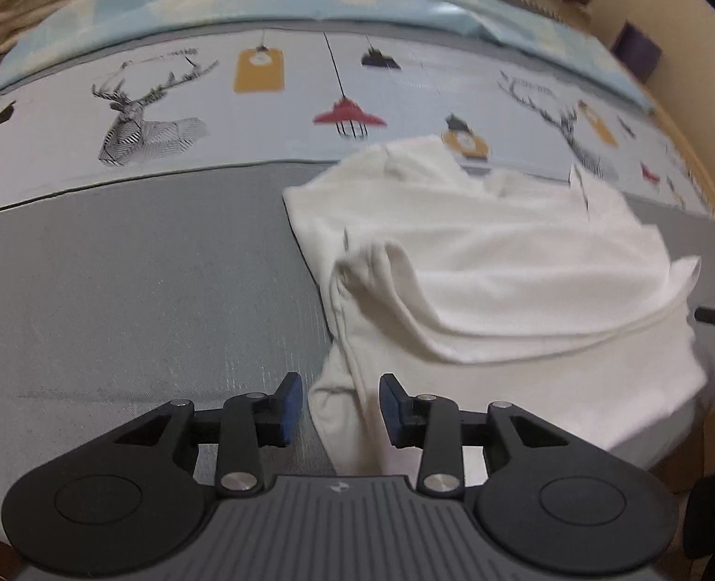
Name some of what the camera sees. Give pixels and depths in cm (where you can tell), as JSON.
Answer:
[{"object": "light blue sheet", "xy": [398, 10], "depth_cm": 49.2}, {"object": "grey bed cover", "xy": [143, 303], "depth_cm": 21.8}, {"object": "small white garment", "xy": [491, 275]}]

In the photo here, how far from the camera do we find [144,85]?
1.058 ft

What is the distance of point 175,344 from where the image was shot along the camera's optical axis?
0.21 meters

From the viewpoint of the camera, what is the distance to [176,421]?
78 mm

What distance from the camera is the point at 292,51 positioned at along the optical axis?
393 millimetres

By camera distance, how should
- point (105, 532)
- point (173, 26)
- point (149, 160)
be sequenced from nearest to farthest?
point (105, 532) → point (149, 160) → point (173, 26)

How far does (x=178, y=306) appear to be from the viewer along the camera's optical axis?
224 mm

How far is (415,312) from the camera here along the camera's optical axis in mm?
230

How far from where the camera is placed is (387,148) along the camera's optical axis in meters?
0.30

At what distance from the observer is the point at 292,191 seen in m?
0.28

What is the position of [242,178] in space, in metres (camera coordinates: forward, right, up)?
(0.280, -0.099, 0.098)

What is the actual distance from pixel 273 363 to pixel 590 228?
0.36 metres

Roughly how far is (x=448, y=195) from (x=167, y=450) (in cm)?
28.3

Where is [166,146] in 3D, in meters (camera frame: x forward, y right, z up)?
(0.284, -0.187, 0.144)

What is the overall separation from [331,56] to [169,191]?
30.3 centimetres

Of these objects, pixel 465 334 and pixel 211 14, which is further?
pixel 211 14

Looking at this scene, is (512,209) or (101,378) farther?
(512,209)

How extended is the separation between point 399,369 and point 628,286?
0.25m
